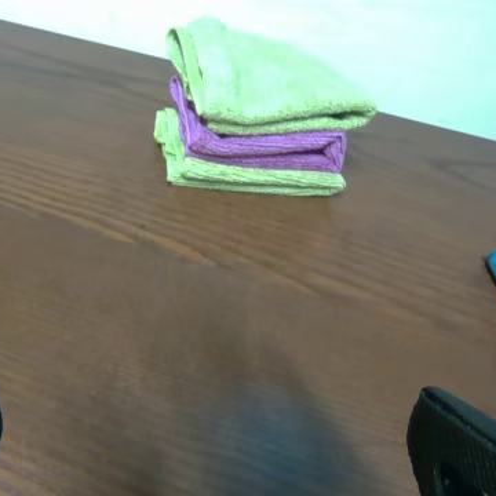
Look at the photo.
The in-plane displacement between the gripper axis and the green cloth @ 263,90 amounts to 49 millimetres right and 29 millimetres up.
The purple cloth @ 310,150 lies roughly 322 millimetres from the fingertips.
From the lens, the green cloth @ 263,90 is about 351 millimetres away.
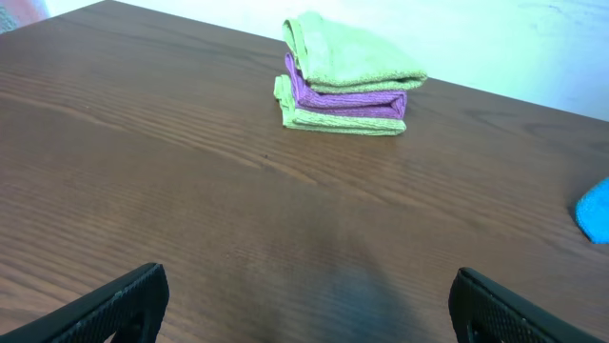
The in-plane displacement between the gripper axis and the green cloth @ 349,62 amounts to 49 millimetres right and 29 millimetres up.
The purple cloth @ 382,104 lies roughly 317 millimetres from the fingertips.
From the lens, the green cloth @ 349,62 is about 352 millimetres away.
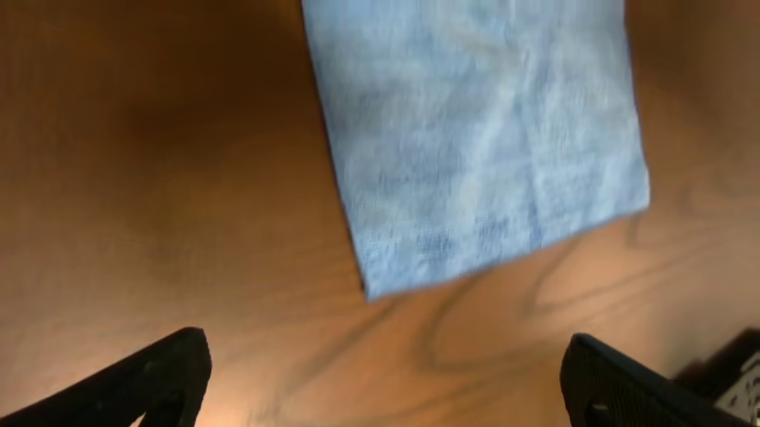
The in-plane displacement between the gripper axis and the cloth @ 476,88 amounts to 64 millimetres right and 34 millimetres up.
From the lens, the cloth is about 259 millimetres away.
